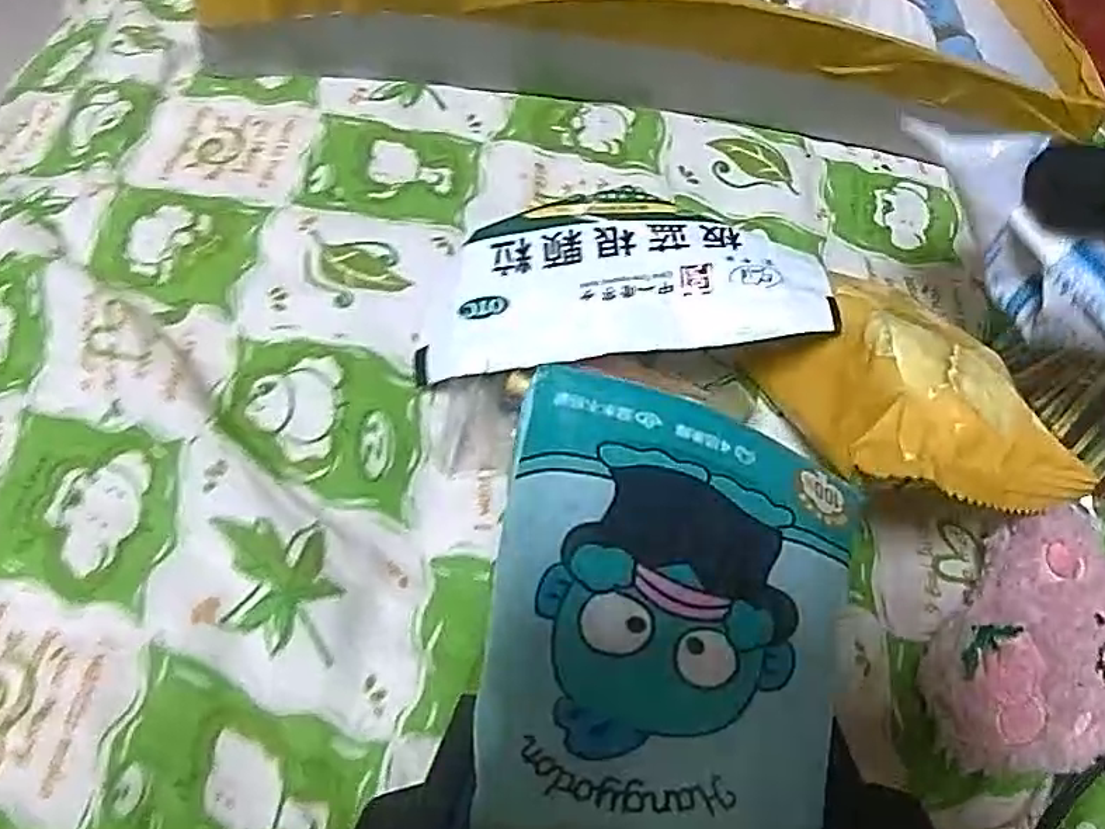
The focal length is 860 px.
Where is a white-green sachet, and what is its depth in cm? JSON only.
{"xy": [635, 291], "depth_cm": 16.8}
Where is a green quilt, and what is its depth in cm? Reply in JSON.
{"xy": [87, 530], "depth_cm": 13.7}
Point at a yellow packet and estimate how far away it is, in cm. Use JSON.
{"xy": [944, 403], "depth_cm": 15.3}
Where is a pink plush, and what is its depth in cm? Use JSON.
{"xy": [1035, 656], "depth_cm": 15.2}
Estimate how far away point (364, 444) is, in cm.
16.4
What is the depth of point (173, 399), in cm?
15.1
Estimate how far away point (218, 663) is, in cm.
13.2
